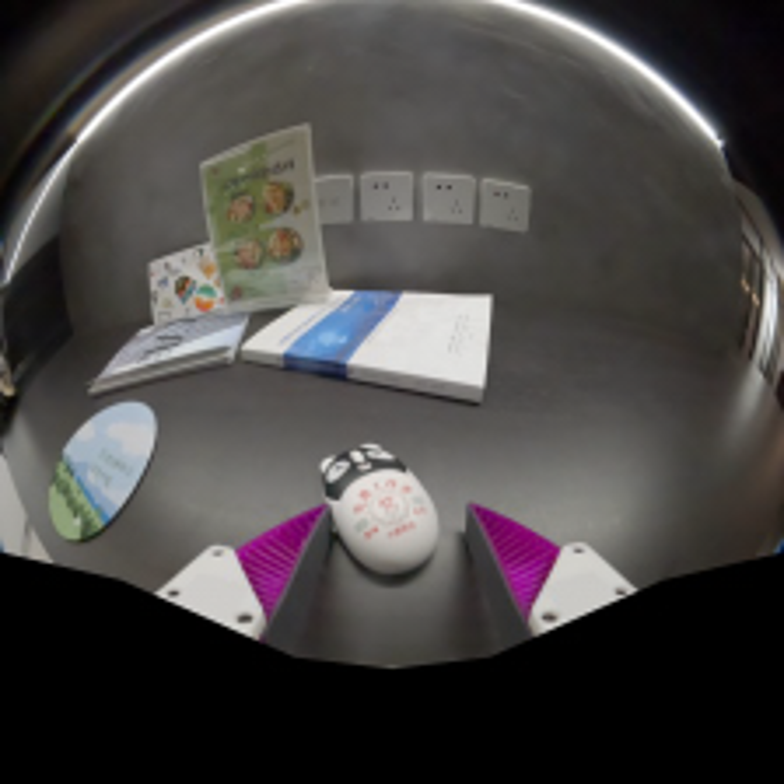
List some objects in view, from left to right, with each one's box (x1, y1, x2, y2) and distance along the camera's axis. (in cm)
- small white patterned card: [150, 245, 224, 326]; 50.0 cm
- white wall socket: [158, 546, 266, 640]; 7.0 cm
- white wall socket: [315, 175, 354, 224]; 44.3 cm
- white panda computer mouse: [322, 444, 438, 574]; 15.1 cm
- white wall socket: [360, 172, 413, 220]; 43.7 cm
- white wall socket: [424, 172, 476, 224]; 43.3 cm
- white wall socket: [480, 178, 532, 231]; 42.8 cm
- white wall socket: [528, 542, 637, 637]; 6.7 cm

